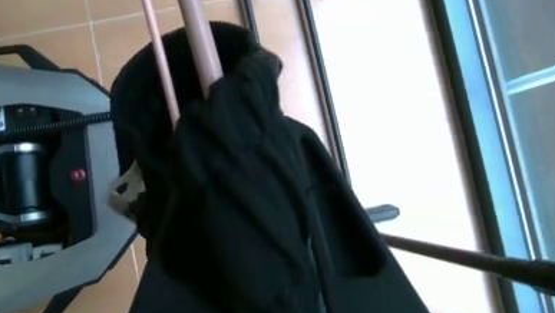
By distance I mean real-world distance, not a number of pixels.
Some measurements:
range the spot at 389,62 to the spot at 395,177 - 0.30 metres
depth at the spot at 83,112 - 0.91 metres
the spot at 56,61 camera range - 1.10 metres
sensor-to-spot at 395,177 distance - 1.24 metres
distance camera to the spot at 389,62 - 1.26 metres
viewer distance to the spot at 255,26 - 1.22 metres
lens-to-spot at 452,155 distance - 1.27 metres
